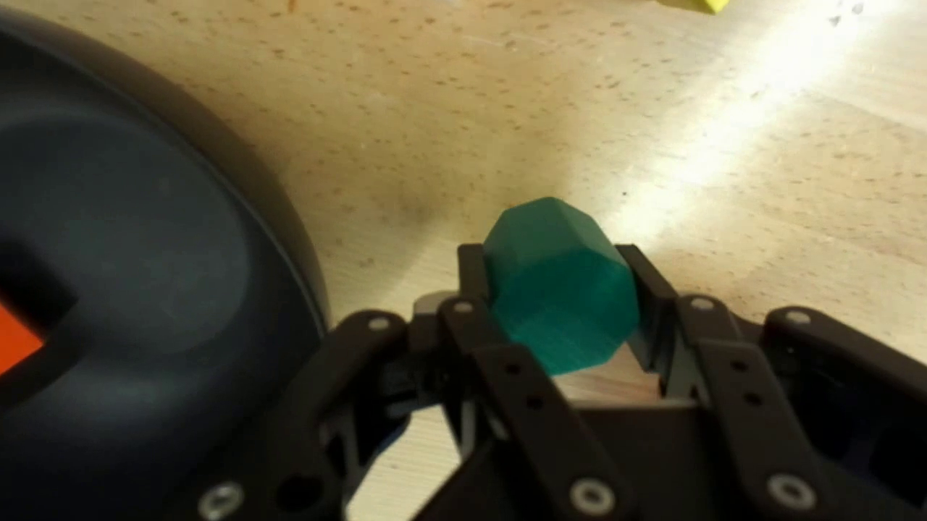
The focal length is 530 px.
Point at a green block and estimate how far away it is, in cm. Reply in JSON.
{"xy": [561, 310], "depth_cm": 13.8}
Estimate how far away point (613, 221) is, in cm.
19.2
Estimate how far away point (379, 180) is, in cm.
17.8
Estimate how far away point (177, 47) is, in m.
0.155
